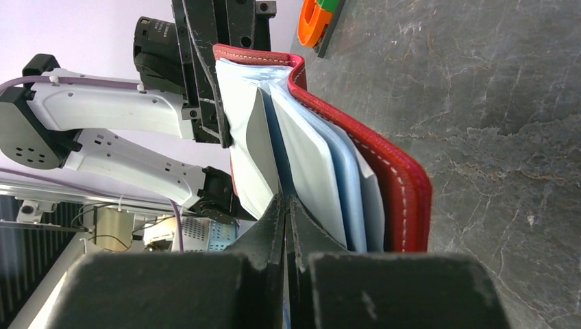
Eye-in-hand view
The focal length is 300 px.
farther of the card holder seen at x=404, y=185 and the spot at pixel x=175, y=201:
The spot at pixel x=175, y=201.
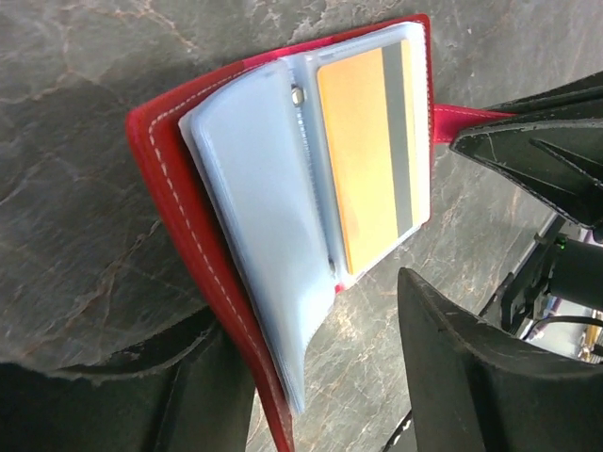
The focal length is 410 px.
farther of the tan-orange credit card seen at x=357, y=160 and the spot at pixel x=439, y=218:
The spot at pixel x=439, y=218.
